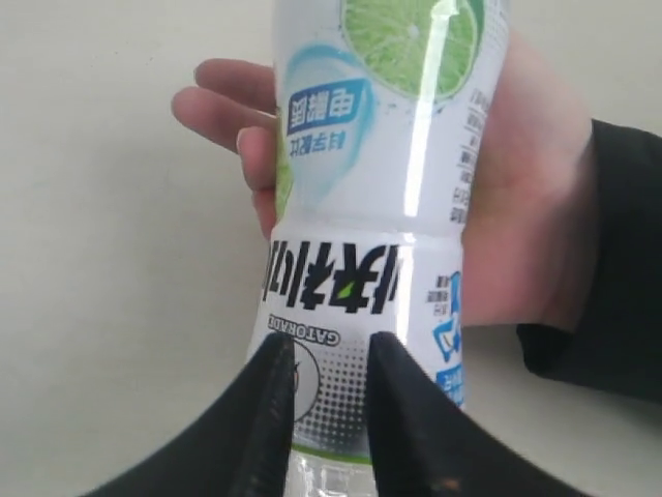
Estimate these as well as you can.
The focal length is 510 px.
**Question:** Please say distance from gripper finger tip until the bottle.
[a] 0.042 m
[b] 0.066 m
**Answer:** b

